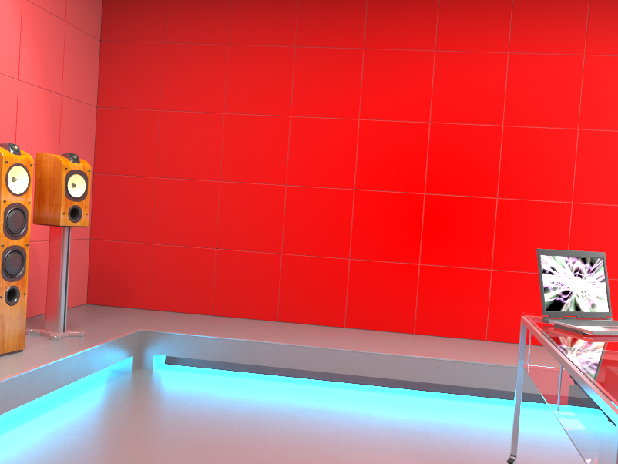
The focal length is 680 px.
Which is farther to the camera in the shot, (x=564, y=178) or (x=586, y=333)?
(x=564, y=178)

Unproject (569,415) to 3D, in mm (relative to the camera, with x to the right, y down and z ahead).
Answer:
(806, 570, 2091)

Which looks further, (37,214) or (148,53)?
(148,53)

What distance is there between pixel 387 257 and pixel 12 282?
249cm

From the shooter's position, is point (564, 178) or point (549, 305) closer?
point (549, 305)

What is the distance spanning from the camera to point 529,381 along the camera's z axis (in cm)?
393

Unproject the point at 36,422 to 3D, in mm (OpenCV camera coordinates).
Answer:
(-1265, 886, 3182)

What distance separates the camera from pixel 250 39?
5.01 m

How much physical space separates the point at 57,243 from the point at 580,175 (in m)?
3.39

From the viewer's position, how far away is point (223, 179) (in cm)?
506

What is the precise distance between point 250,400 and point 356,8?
9.27ft

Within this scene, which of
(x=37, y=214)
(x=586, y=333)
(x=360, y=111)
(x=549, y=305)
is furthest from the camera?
(x=360, y=111)

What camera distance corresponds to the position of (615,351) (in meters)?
2.09

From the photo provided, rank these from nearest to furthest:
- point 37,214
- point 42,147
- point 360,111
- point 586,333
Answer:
point 586,333 → point 37,214 → point 42,147 → point 360,111

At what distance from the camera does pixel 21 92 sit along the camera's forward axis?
4281mm

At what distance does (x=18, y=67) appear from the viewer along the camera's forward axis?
4.23 metres

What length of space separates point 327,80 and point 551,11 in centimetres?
159

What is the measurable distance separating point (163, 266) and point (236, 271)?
1.87 feet

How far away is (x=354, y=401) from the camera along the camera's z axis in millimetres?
3876

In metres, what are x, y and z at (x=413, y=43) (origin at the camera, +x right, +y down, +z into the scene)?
(0.73, -1.32, 4.81)

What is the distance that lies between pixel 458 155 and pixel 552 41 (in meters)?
0.98

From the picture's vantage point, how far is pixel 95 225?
206 inches

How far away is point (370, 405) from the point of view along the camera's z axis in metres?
3.82
